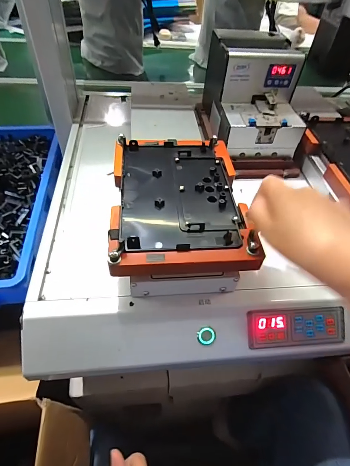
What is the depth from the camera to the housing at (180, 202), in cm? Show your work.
Opposite edges: (121, 217), (240, 217)
Real size across the line of sight ≈ 14.7 cm
Apparent size = 240 − 121 = 119 px
Focal length ≈ 290 px
Distance = focal length × real size / apparent size = 290 × 14.7 / 119 = 35.8 cm
